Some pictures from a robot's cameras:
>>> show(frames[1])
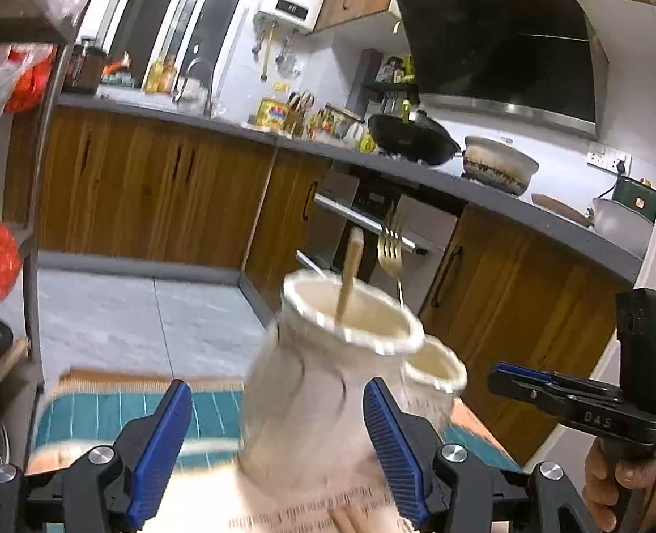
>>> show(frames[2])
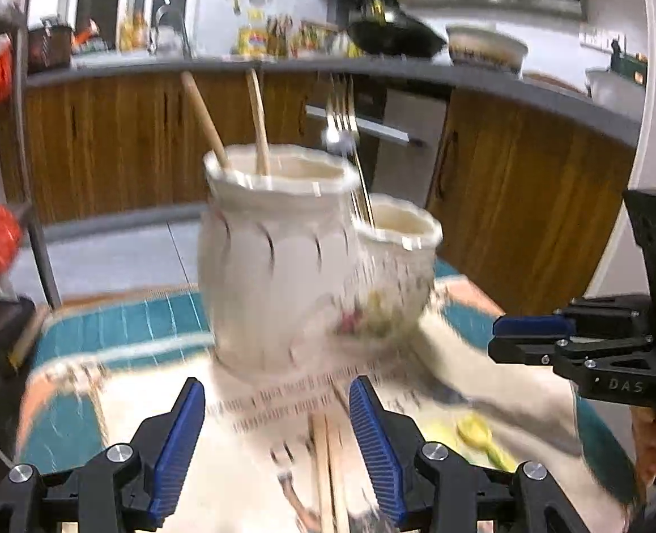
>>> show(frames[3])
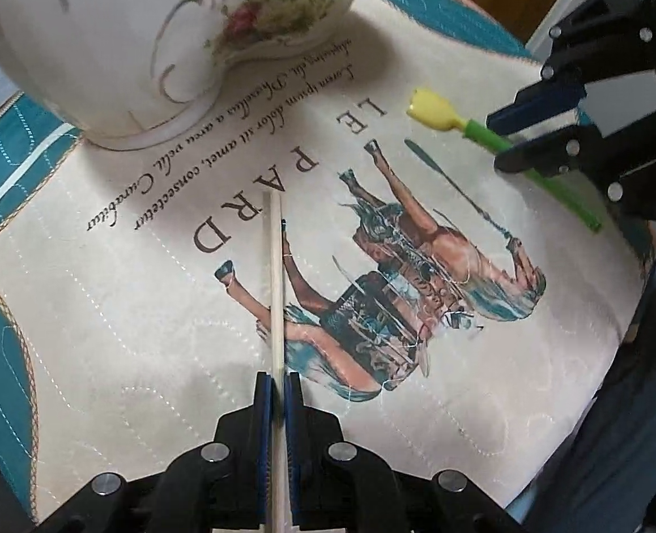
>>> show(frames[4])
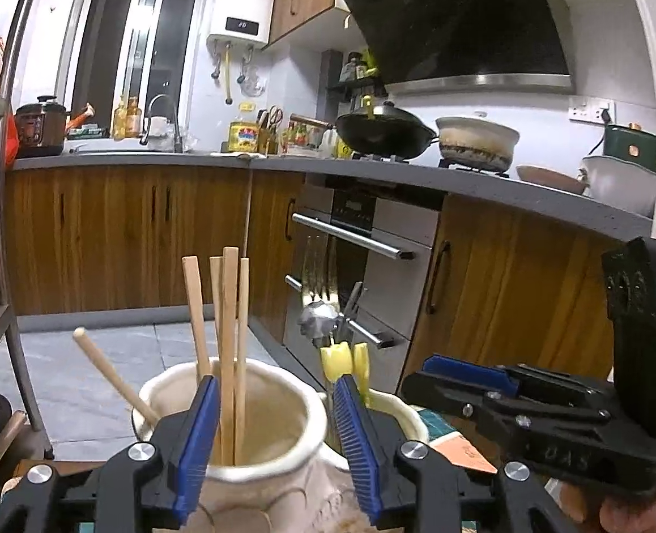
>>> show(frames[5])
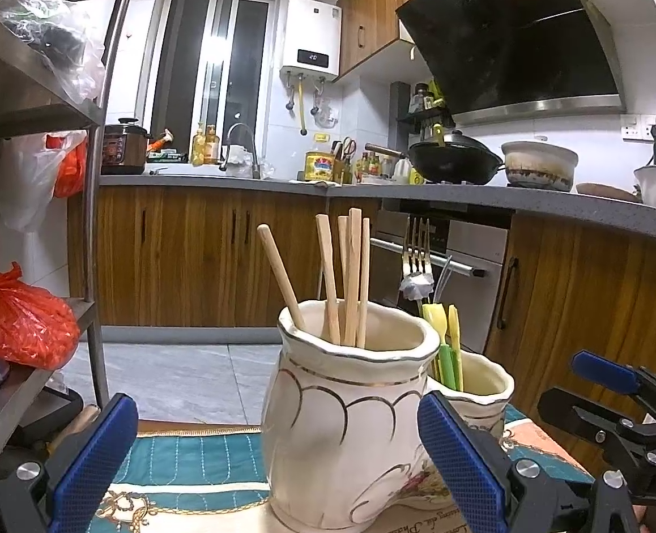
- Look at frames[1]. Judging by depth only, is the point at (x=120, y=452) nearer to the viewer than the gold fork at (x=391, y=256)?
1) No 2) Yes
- 2)
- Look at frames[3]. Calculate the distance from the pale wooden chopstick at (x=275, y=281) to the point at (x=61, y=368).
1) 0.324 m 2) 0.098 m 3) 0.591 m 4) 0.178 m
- 2)
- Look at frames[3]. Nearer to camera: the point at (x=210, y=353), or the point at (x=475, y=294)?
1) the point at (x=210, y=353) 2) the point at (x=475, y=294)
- 1)
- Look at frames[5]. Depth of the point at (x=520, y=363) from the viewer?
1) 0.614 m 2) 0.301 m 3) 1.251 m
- 1)
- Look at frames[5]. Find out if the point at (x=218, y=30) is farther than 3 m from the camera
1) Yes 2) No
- 2)
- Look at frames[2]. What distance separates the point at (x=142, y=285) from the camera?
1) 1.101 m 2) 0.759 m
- 1)
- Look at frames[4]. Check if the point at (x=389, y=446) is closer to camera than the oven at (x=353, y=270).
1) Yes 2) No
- 1)
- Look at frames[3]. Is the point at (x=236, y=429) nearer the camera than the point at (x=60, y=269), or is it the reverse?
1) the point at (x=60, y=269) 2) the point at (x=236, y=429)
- 2)
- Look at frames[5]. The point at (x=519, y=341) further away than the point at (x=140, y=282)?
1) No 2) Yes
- 1)
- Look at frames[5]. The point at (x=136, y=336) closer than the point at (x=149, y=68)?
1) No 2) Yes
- 2)
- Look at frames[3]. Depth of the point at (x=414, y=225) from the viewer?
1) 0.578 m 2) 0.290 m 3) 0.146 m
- 3)
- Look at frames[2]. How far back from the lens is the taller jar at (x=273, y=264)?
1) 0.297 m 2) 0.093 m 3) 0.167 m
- 3)
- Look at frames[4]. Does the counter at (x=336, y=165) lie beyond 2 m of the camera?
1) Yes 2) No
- 2)
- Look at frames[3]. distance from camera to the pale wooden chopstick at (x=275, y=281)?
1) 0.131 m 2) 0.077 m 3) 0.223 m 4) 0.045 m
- 1)
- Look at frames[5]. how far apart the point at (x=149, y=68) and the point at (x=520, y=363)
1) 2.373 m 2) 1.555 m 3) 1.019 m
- 1)
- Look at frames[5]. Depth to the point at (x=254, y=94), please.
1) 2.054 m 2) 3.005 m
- 1)
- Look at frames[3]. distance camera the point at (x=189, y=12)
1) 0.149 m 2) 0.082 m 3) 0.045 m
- 2)
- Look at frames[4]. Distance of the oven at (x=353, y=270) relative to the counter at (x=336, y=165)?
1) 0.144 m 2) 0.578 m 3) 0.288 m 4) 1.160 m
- 3)
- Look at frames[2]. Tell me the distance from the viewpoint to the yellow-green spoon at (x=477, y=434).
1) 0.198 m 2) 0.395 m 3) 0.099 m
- 1)
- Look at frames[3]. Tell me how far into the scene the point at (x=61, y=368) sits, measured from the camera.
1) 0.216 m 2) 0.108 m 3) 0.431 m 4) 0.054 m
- 2)
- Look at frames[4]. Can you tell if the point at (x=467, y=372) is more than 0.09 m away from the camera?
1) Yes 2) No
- 1)
